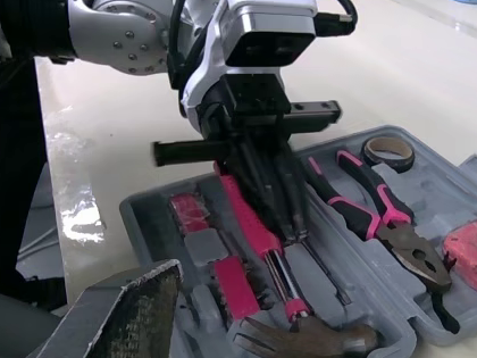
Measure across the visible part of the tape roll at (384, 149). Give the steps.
True size ~ 4.2 cm
Endpoints: (364, 143), (413, 159)
Size in pixels = sqrt((413 - 364)**2 + (159 - 143)**2) = 52 px
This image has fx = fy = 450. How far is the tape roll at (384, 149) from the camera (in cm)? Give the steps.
Depth = focal length * true size / size in pixels = 450 * 4.2 / 52 = 36.3 cm
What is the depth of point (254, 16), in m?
0.213
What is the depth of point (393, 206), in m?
0.308
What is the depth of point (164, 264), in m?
0.096
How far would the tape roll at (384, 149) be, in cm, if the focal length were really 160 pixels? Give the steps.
Depth = focal length * true size / size in pixels = 160 * 4.2 / 52 = 12.9 cm
